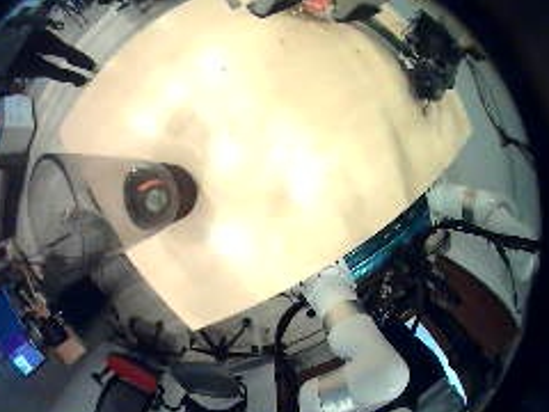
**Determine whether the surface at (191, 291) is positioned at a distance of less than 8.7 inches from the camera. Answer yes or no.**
No

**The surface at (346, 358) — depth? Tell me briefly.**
Estimated at 8.4 inches.

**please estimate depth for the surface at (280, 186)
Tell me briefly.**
The camera is 13.3 inches from the surface at (280, 186).

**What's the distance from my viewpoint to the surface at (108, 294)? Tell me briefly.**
Looks like 39.8 inches.

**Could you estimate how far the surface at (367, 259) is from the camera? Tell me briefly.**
Estimated at 17.8 inches.

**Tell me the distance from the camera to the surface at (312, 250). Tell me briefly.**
That's 14.4 inches.

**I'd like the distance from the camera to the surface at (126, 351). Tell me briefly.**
Roughly 39.4 inches.

